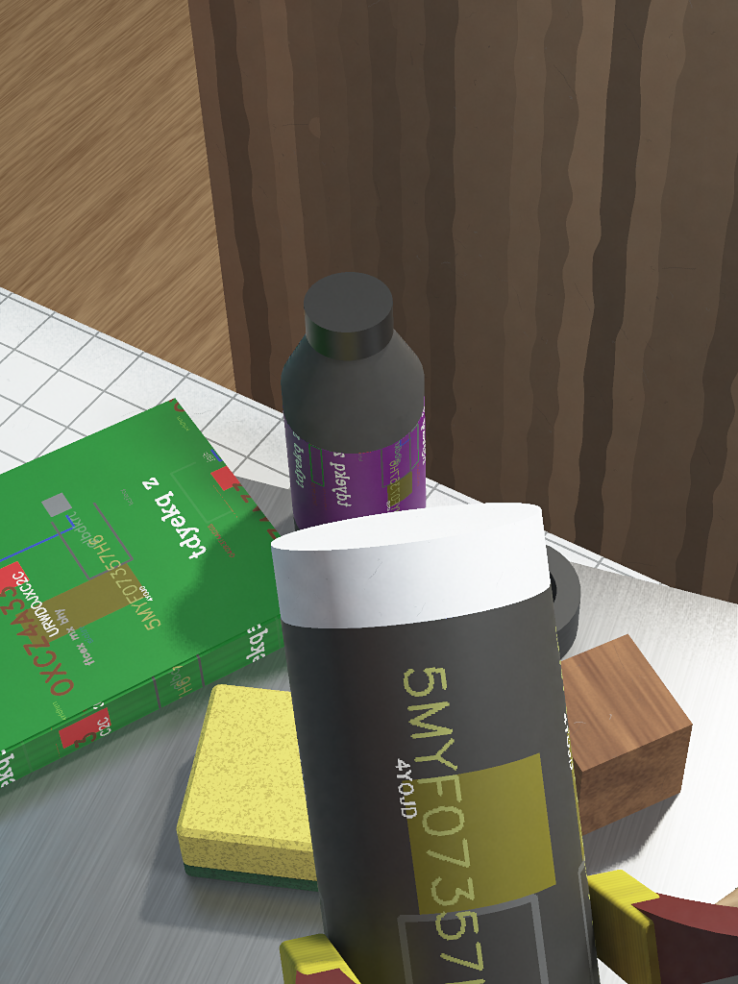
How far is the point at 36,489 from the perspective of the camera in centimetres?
69.1

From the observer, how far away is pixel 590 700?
59.1 cm

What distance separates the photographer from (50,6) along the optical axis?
2444 mm

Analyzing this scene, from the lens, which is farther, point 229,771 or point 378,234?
point 378,234

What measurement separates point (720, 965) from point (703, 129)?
0.699 meters

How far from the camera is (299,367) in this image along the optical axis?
62.2cm

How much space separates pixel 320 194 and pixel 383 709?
0.846 metres

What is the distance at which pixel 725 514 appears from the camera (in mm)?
1139

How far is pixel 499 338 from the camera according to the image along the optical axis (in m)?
1.149

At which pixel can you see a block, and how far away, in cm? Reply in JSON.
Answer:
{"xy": [622, 732], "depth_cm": 58.2}

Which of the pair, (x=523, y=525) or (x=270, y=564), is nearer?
(x=523, y=525)

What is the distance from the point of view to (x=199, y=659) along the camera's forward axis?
2.091ft

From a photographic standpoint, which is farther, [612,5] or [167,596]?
[612,5]

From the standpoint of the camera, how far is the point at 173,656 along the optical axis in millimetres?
636

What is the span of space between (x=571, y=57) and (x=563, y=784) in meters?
0.681

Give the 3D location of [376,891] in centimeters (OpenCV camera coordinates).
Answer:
(0.1, 7.6, 34.5)

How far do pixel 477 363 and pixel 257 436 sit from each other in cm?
46.4

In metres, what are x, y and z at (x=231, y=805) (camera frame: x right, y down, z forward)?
(-0.044, 0.101, 0.583)
